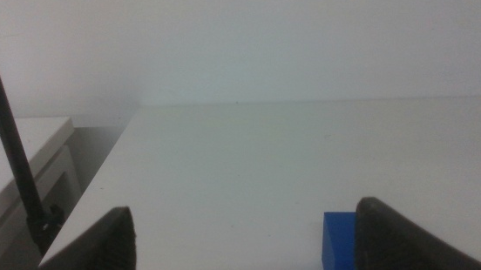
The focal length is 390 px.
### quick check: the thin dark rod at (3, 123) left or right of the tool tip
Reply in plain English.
Left!

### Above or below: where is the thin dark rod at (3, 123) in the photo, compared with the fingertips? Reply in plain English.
In the photo, the thin dark rod at (3, 123) is above the fingertips.

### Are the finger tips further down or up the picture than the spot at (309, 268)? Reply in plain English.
In the picture, the finger tips appear further up.

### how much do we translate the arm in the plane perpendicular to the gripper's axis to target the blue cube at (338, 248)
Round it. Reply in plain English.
Slide 0.07 m to the right and 0.11 m down.

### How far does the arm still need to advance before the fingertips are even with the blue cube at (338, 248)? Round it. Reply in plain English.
0.12 m along the approach axis.

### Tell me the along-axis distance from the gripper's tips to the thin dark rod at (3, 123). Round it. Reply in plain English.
About 0.31 m along the axis.

